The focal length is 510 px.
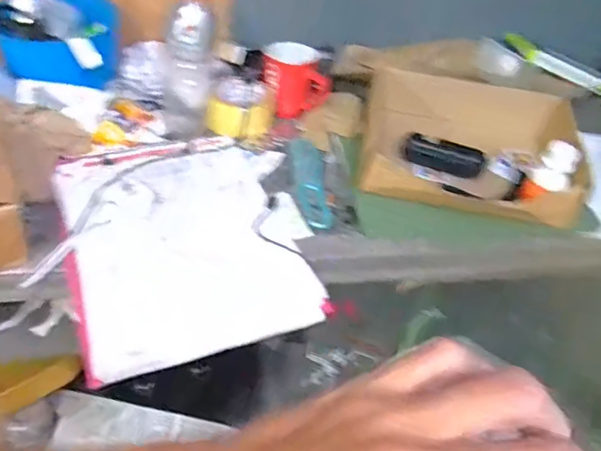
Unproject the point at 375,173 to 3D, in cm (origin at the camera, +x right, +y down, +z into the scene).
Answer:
(9.3, -6.5, 63.5)

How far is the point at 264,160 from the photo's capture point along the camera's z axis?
69.3 cm

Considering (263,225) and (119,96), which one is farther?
(119,96)

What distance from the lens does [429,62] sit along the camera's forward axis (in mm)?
897

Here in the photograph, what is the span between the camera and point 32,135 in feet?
2.145

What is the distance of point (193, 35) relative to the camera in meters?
0.624

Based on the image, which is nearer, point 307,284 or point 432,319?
point 307,284

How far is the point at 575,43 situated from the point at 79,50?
0.910 meters

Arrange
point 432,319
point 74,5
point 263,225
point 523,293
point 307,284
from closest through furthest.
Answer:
point 307,284 → point 263,225 → point 432,319 → point 74,5 → point 523,293

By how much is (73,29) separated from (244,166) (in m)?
0.363

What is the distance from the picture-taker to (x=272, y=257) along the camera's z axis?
56.0 cm

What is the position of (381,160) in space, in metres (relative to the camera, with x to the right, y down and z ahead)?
(0.099, -0.080, 0.633)

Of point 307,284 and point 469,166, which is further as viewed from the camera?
point 469,166

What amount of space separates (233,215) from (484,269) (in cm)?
32.7

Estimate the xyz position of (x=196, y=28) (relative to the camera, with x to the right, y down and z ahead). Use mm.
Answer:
(-127, -239, 625)

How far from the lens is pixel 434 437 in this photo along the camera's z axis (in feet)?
0.530

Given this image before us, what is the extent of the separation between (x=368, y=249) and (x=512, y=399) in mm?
421

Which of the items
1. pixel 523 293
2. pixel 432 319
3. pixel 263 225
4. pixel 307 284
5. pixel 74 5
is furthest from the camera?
pixel 523 293

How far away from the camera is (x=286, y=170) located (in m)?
0.686

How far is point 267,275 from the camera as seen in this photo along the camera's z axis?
54.6 cm

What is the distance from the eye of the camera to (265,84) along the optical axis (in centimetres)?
77.2

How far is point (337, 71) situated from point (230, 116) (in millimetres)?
231

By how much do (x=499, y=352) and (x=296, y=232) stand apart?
632 millimetres
